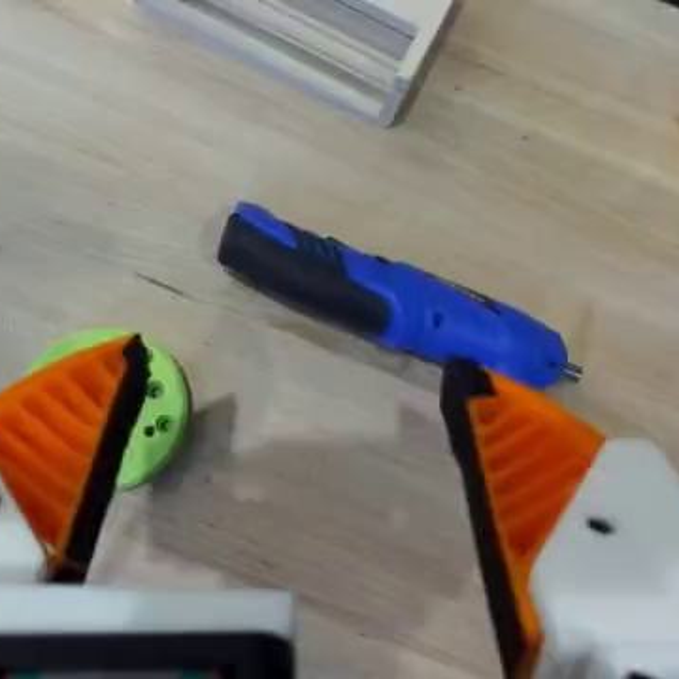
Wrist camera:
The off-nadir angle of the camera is 15 deg.
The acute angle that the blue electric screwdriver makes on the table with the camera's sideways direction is 20 deg.
